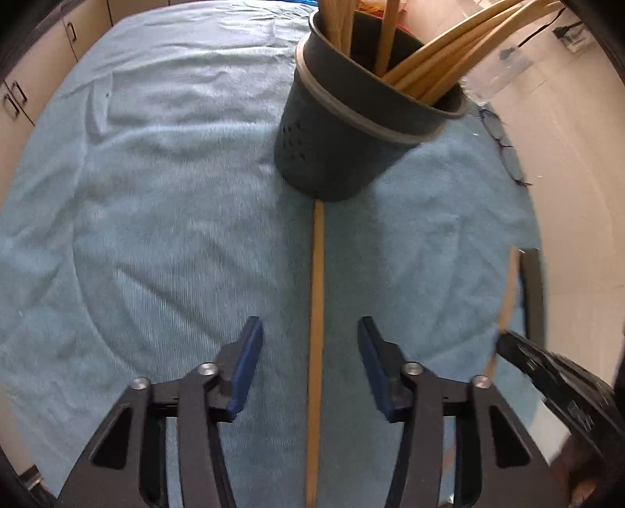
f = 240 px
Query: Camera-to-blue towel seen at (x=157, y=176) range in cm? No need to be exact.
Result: 13
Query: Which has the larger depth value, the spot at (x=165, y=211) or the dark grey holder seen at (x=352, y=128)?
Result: spot at (x=165, y=211)
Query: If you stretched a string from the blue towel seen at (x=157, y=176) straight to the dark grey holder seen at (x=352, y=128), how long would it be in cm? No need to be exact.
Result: 13
